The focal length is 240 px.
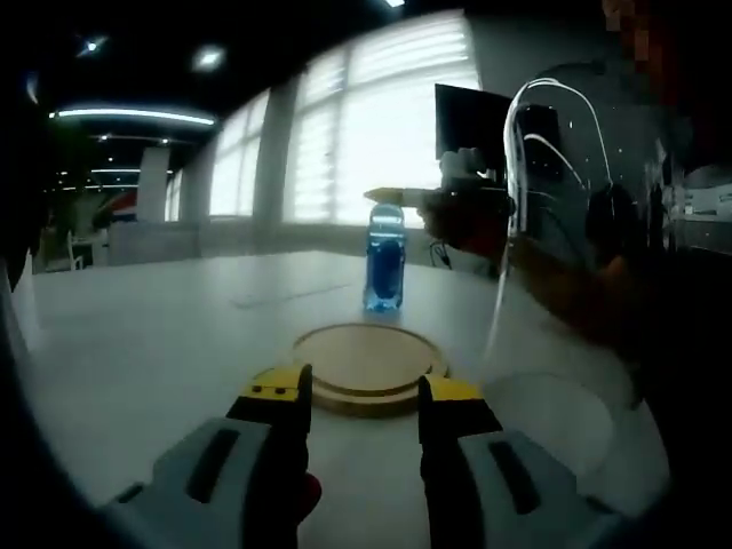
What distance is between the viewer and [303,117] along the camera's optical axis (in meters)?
1.971

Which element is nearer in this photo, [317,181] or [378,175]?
[378,175]

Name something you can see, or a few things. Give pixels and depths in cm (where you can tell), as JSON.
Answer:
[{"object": "wooden disc", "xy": [366, 364], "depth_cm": 22.0}, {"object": "worktop", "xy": [149, 332]}]

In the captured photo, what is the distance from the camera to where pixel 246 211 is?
8.350ft

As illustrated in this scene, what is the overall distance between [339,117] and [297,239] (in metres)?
1.124

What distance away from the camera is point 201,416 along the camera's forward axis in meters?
0.123

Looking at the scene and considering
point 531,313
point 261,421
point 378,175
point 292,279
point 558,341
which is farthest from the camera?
point 378,175

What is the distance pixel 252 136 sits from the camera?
8.257ft

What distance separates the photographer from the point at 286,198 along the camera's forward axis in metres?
2.126

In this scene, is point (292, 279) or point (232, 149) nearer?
point (292, 279)

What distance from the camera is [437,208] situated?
0.363 meters

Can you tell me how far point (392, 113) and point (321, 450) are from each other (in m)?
1.808

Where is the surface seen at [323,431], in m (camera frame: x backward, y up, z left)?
(-0.140, -0.118, 0.034)

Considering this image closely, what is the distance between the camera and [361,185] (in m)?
1.654

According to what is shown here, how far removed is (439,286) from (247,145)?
309.5 cm

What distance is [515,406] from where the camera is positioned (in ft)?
0.519

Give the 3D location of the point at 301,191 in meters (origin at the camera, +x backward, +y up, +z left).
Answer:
(-2.009, 0.660, 0.611)

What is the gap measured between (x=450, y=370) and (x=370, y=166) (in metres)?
1.600
